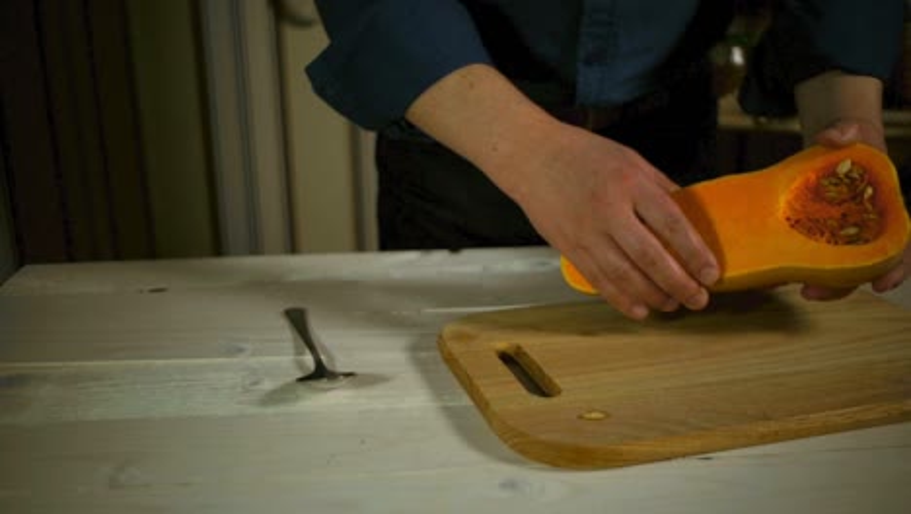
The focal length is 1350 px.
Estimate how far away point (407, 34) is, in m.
1.22
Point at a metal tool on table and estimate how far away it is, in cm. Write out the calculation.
Pixel: (314, 349)
Endpoints: (291, 308), (329, 382)
Size in pixels = √((329 - 291)² + (382 - 308)²) = 83 px
True size ≈ 7.9 cm
Depth = focal length × true size / size in pixels = 1350 × 7.9 / 83 = 128.5 cm
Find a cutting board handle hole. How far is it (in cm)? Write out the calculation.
Pixel: (528, 372)
Endpoints: (501, 347), (555, 396)
Size in pixels = √((555 - 501)² + (396 - 347)²) = 73 px
True size ≈ 6.3 cm
Depth = focal length × true size / size in pixels = 1350 × 6.3 / 73 = 116.5 cm
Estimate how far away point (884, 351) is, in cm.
116.6
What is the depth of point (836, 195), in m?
1.22
